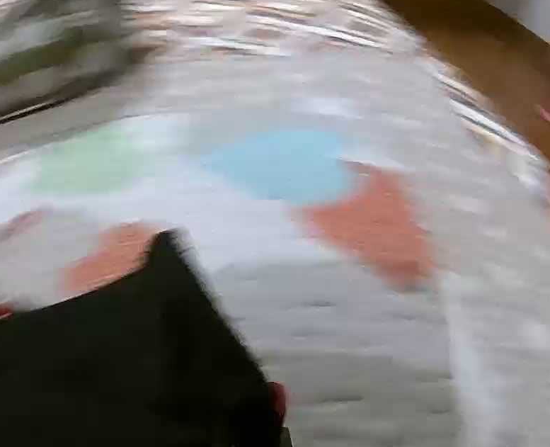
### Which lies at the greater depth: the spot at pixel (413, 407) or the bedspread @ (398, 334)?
The bedspread @ (398, 334)

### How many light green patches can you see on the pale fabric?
There is one light green patch.

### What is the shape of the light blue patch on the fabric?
It is roughly oval, with blurry edges.

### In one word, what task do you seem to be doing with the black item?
Moving

